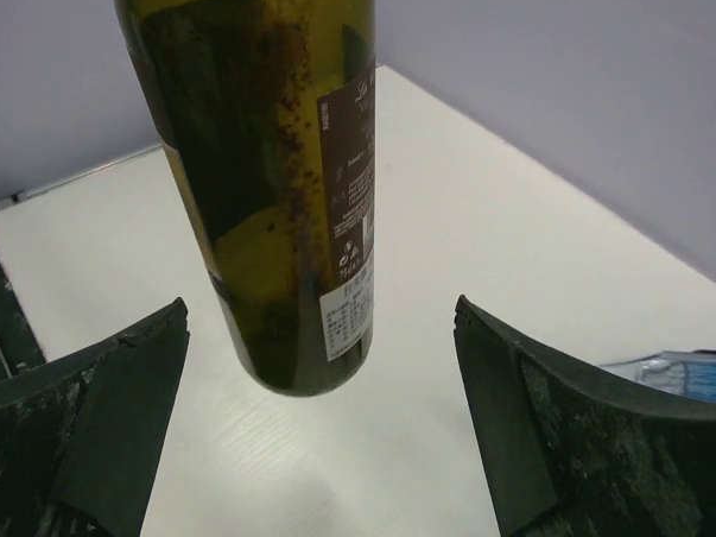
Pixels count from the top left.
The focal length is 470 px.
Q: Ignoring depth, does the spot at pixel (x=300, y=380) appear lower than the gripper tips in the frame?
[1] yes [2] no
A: [1] yes
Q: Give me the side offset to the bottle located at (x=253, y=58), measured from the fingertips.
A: Left: 1.3 centimetres.
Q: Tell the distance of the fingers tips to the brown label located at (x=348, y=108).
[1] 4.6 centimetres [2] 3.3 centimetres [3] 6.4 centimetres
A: [3] 6.4 centimetres
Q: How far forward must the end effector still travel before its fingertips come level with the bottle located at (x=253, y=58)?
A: 2.1 centimetres.
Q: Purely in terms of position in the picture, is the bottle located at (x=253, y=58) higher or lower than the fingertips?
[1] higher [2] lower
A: [1] higher
